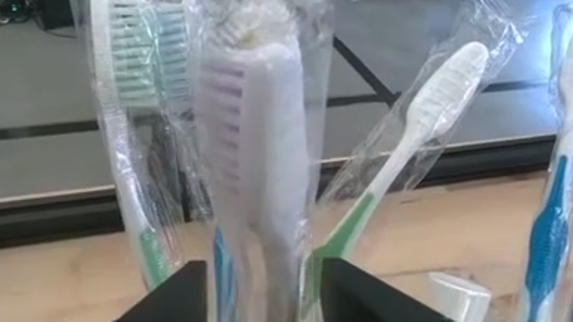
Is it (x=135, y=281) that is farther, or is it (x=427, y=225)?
(x=427, y=225)

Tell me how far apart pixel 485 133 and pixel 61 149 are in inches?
67.66

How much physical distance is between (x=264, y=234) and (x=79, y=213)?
7.74 inches

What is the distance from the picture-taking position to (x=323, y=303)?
104mm

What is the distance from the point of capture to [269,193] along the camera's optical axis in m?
0.111

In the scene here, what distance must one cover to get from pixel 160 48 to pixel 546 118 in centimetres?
249.3

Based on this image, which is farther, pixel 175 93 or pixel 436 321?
pixel 175 93

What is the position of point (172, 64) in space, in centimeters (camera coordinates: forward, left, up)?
(13.1, 3.1, 2.6)

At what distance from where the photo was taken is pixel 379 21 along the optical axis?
9.935ft

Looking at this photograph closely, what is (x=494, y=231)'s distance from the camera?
342 millimetres

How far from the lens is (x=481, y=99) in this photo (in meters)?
2.400

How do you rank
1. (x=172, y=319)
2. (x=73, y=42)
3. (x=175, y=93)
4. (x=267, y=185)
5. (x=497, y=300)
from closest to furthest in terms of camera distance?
(x=172, y=319)
(x=267, y=185)
(x=175, y=93)
(x=497, y=300)
(x=73, y=42)

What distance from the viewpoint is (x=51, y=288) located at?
0.804 ft

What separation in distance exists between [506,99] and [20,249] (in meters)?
2.493

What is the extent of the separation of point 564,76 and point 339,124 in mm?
1873

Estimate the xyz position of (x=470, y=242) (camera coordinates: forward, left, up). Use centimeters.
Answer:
(33.0, -11.9, -5.4)

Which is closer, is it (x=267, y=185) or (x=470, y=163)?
(x=267, y=185)

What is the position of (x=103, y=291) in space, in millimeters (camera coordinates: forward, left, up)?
(249, 100, -71)

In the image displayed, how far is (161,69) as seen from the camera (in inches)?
5.11

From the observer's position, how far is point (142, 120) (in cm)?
13.1

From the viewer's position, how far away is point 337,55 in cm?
259.6

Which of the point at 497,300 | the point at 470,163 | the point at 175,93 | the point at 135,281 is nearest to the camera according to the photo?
the point at 175,93

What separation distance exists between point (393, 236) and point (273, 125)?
237 millimetres
